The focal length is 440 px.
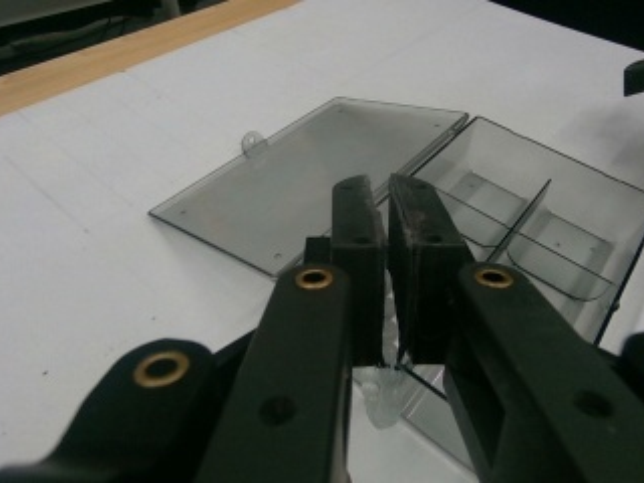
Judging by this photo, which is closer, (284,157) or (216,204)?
(216,204)

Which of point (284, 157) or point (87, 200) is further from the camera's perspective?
point (284, 157)

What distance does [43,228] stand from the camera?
0.896 ft

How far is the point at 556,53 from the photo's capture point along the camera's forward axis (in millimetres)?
439

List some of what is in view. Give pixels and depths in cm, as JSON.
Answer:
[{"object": "box", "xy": [576, 302], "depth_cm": 23.7}, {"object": "lid", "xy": [300, 182], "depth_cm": 30.4}]

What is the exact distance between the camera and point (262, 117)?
1.160ft

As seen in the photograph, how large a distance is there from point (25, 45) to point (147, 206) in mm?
1614

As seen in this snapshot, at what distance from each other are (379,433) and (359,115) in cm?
25.1

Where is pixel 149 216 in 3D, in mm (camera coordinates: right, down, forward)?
(-107, -16, 281)

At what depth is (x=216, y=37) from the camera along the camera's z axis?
0.443m

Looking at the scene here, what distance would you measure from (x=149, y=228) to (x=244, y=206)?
0.192 feet

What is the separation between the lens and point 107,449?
0.051 meters

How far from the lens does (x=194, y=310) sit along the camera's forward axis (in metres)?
0.237

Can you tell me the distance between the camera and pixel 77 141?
32.8 cm

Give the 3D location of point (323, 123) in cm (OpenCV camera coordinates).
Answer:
(0.1, -9.4, 35.0)

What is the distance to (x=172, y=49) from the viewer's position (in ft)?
1.400

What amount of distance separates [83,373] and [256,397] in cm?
19.6

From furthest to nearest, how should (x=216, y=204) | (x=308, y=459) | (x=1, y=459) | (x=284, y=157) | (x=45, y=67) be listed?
(x=45, y=67)
(x=284, y=157)
(x=216, y=204)
(x=1, y=459)
(x=308, y=459)
